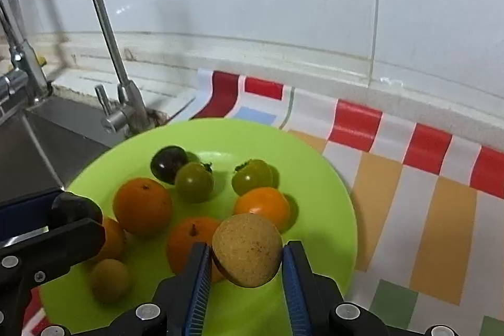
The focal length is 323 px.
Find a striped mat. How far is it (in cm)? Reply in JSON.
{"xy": [503, 249], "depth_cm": 17.4}
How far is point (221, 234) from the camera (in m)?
0.118
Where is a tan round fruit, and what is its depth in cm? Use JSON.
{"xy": [247, 257], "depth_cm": 11.1}
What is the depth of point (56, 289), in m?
0.174
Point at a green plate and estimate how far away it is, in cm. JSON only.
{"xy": [325, 201], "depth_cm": 20.7}
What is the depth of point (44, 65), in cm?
53.3
